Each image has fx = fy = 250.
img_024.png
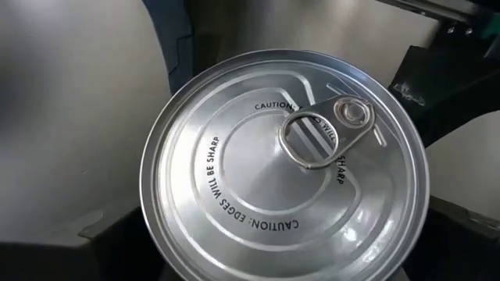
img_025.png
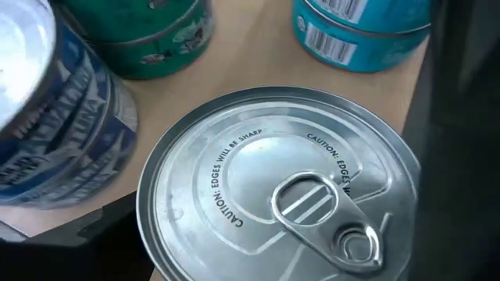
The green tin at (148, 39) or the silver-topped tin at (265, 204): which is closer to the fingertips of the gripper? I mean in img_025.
silver-topped tin
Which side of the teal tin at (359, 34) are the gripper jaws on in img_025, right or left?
left
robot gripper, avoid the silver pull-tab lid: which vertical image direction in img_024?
down
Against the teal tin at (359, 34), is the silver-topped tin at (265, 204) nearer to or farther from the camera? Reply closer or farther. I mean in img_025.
closer
